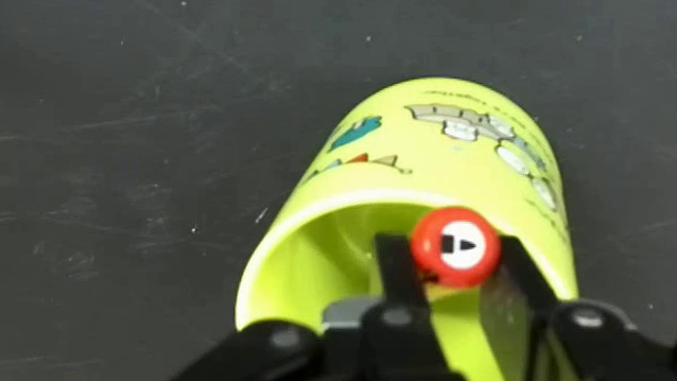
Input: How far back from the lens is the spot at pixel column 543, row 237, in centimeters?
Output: 18.3
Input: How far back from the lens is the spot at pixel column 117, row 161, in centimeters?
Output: 30.1
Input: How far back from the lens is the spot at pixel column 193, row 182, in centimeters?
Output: 29.7
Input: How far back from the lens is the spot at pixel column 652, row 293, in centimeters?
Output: 27.8
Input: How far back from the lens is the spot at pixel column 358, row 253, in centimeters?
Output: 28.1
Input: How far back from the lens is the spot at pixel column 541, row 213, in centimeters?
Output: 19.4
